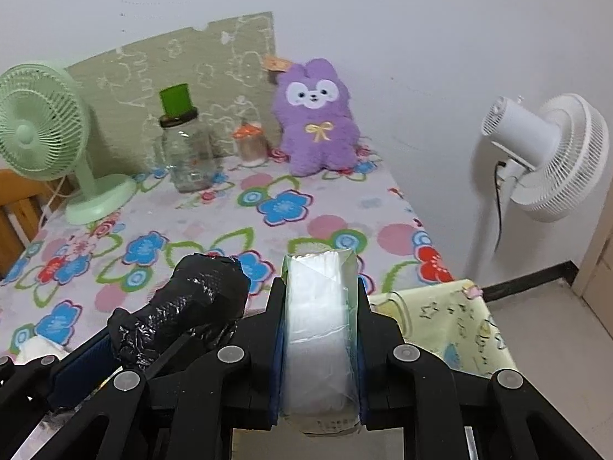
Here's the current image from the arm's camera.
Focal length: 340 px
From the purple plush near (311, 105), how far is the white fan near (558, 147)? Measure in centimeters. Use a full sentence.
The real-world distance between the purple plush near (311, 105) and the white fan near (558, 147) is approximately 49.9 centimetres.

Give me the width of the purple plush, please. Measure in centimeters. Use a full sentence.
Width-wise, the purple plush comes in at 12.5 centimetres.

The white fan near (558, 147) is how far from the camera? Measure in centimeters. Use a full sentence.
From the lens, the white fan near (558, 147) is about 54.7 centimetres away.

